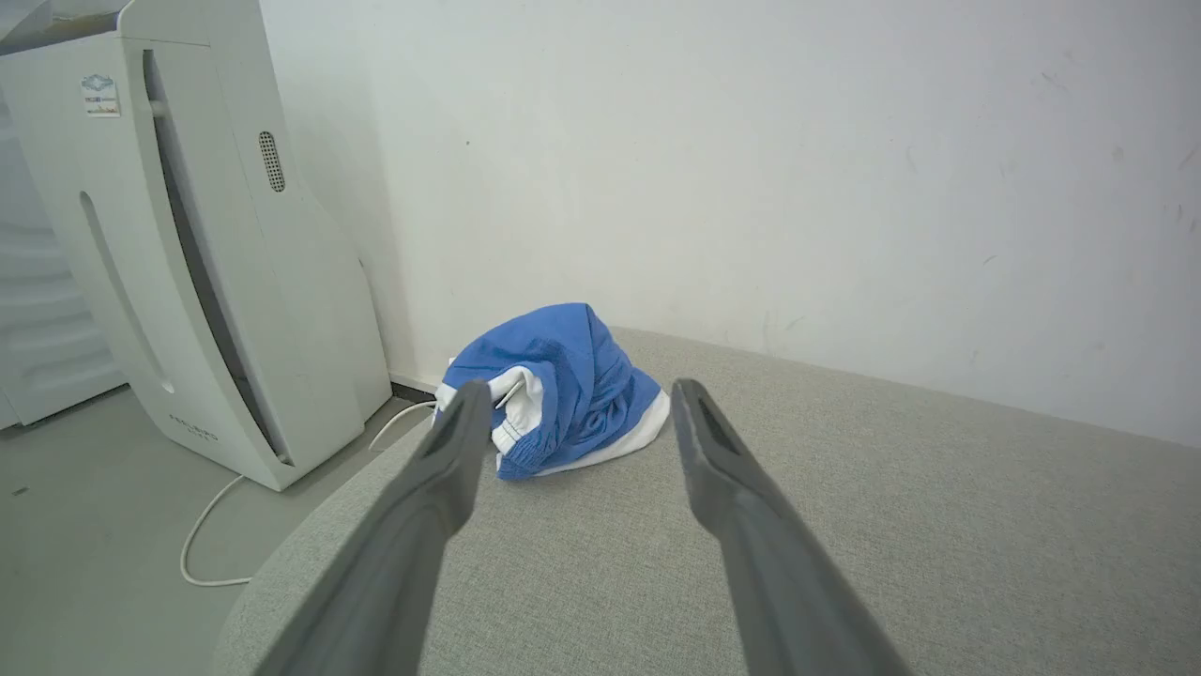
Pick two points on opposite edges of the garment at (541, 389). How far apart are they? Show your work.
Actual span ≈ 13.3 cm
Edge pixels: (490, 331), (603, 460)
Span in the image = √((603 - 490)² + (460 - 331)²) = 171 px
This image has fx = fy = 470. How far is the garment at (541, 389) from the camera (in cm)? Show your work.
Distance = focal length · actual span / span in the image = 470 · 13.3 / 171 = 36.6 cm
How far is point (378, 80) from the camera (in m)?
0.826
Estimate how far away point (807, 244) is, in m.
0.632
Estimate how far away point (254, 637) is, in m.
0.261
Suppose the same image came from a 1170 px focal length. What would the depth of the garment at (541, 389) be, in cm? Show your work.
Distance = focal length · actual span / span in the image = 1170 · 13.3 / 171 = 91.0 cm
